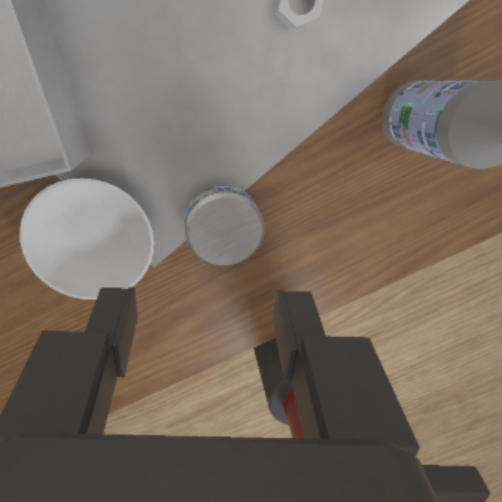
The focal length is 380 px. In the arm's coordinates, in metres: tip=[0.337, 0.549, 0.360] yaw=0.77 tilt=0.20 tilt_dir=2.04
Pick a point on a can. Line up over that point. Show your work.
Can: pixel (224, 227)
Spot straight below the gripper: (191, 156)
Offset right in the picture ~ 0.033 m
Offset up in the picture ~ -0.068 m
Picture right, in the arm's axes = (cos(yaw), sin(yaw)) = (cos(0.77), sin(0.77)) = (0.718, 0.696)
Picture up, in the arm's axes = (-sin(yaw), cos(yaw)) = (-0.696, 0.718)
Move = offset right * picture right + offset up * picture up = 0.033 * (0.718, 0.696) + (-0.068) * (-0.696, 0.718) = (0.071, -0.026) m
Target = tip + move = (0.337, 0.549) + (0.071, -0.026) = (0.408, 0.523) m
Distance to move = sqrt(0.071**2 + (-0.026)**2) = 0.076 m
Lined up before moving (within 0.02 m)? 0.076 >= 0.02, so no
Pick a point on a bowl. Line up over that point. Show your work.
Bowl: pixel (85, 237)
Spot straight below the gripper: (191, 156)
Offset right in the picture ~ -0.120 m
Offset up in the picture ~ -0.092 m
Picture right, in the arm's axes = (cos(yaw), sin(yaw)) = (cos(0.77), sin(0.77)) = (0.718, 0.696)
Picture up, in the arm's axes = (-sin(yaw), cos(yaw)) = (-0.696, 0.718)
Move = offset right * picture right + offset up * picture up = -0.120 * (0.718, 0.696) + (-0.092) * (-0.696, 0.718) = (-0.022, -0.150) m
Target = tip + move = (0.337, 0.549) + (-0.022, -0.150) = (0.315, 0.399) m
Distance to move = sqrt((-0.022)**2 + (-0.150)**2) = 0.152 m
Lined up before moving (within 0.02 m)? 0.152 >= 0.02, so no
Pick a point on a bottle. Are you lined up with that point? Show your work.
Bottle: pixel (471, 121)
Spot straight below the gripper: (191, 156)
Offset right in the picture ~ 0.209 m
Offset up in the picture ~ 0.048 m
Picture right, in the arm's axes = (cos(yaw), sin(yaw)) = (cos(0.77), sin(0.77)) = (0.718, 0.696)
Picture up, in the arm's axes = (-sin(yaw), cos(yaw)) = (-0.696, 0.718)
Move = offset right * picture right + offset up * picture up = 0.209 * (0.718, 0.696) + 0.048 * (-0.696, 0.718) = (0.117, 0.180) m
Target = tip + move = (0.337, 0.549) + (0.117, 0.180) = (0.454, 0.729) m
Distance to move = sqrt(0.117**2 + 0.180**2) = 0.215 m
Lined up (within 0.02 m)? 0.215 >= 0.02, so no
